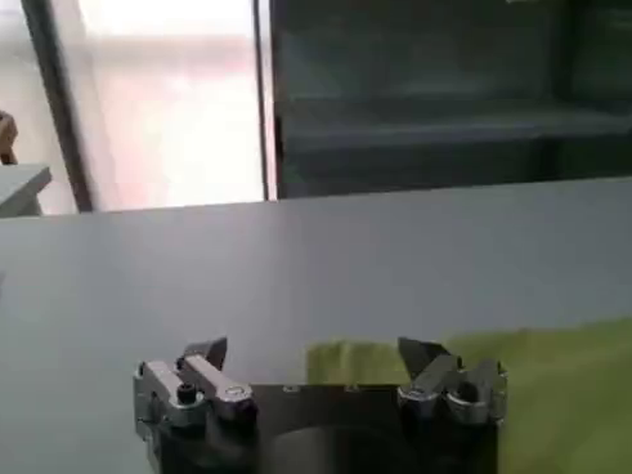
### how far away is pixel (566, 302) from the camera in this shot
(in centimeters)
30.4 centimeters

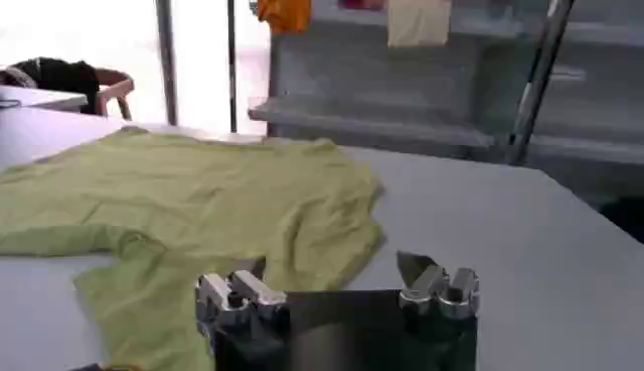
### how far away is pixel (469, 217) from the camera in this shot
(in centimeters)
45.2 centimeters

